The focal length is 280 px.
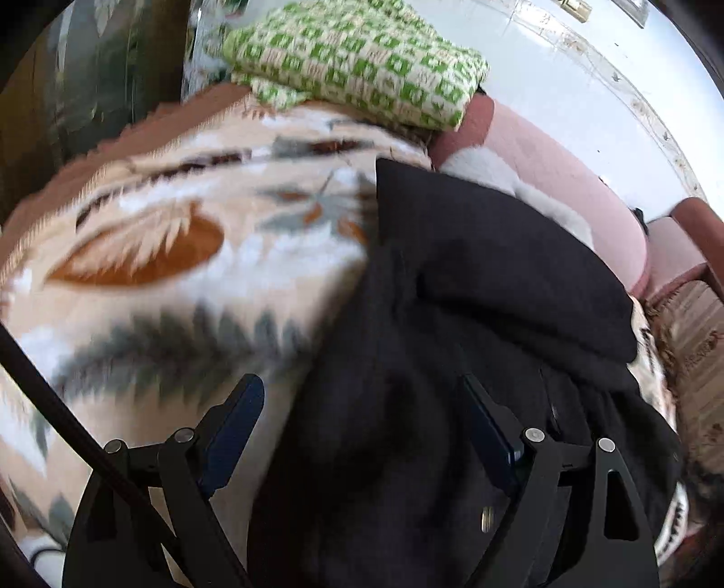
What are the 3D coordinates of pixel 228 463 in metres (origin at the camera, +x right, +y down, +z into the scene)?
(-0.042, 0.051, 0.070)

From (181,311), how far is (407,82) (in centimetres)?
46.2

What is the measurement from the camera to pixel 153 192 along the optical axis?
0.22m

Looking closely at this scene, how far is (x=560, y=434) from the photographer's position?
17.6 cm

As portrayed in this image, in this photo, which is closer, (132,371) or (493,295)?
(132,371)

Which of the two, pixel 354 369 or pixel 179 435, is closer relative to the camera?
pixel 179 435

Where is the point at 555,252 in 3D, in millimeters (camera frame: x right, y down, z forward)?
(196, -50, 227)

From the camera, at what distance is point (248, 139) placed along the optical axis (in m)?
0.34

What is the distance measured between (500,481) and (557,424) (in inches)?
7.32

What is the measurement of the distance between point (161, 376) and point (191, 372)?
0.79 inches

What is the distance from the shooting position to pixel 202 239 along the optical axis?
7.50 inches

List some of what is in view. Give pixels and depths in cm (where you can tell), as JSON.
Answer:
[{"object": "leaf-patterned blanket", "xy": [172, 253], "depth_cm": 17.3}, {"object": "green-and-white checked cloth", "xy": [362, 59]}, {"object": "pink bolster", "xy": [566, 181], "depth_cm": 46.1}, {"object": "large black garment", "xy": [475, 326], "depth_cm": 21.5}, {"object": "dark cabinet", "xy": [68, 68]}]

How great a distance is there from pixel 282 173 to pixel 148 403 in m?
0.28

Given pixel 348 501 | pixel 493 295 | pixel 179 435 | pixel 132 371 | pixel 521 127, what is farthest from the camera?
pixel 521 127

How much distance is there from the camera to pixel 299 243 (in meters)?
0.23

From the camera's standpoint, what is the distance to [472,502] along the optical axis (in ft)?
0.35

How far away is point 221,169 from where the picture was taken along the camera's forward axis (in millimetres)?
273

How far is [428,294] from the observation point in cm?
19.8
